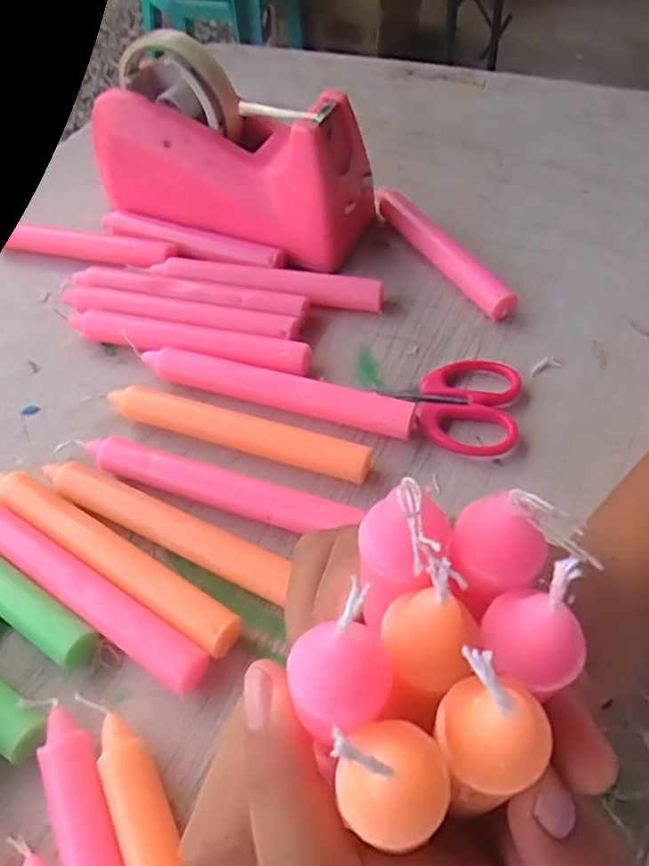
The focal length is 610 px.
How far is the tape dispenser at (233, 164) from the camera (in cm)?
40.4
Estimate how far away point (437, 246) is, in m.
0.394
